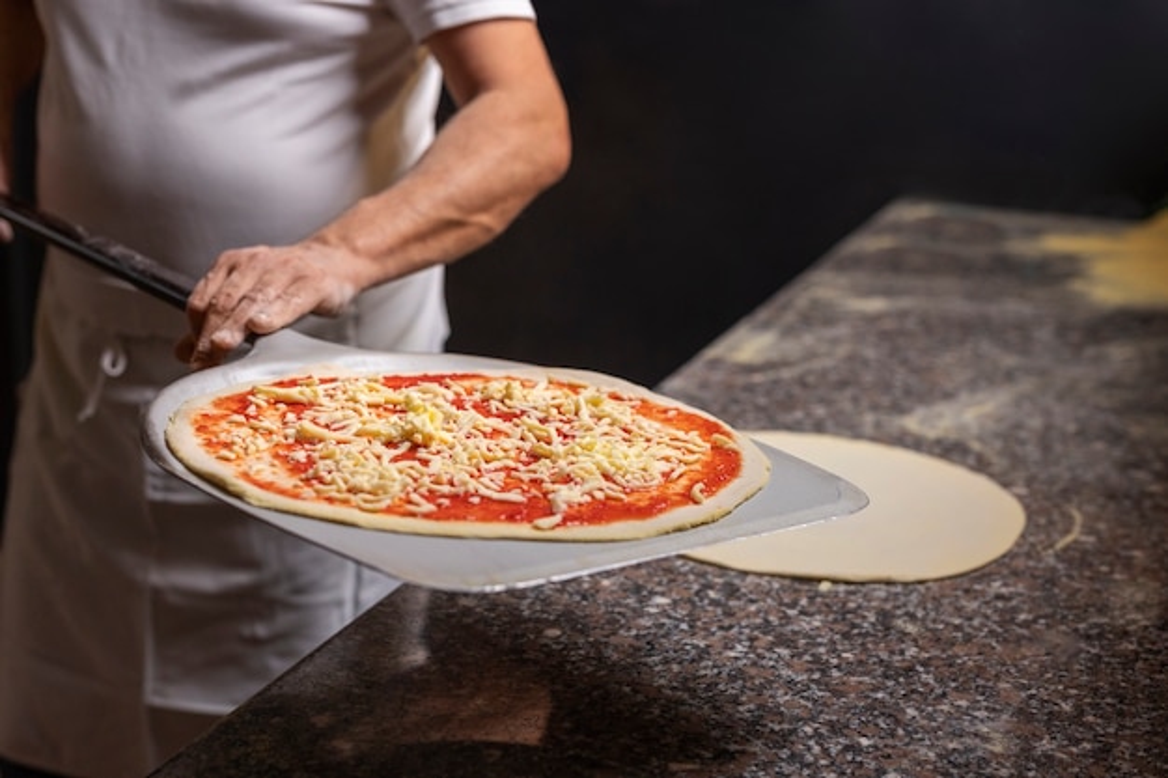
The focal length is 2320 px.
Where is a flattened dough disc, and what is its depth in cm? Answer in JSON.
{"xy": [892, 525], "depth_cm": 150.0}
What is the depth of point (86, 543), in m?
1.71
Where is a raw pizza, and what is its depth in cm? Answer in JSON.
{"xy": [469, 452], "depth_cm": 128.0}
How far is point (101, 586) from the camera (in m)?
1.71
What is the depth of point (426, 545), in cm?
117.8
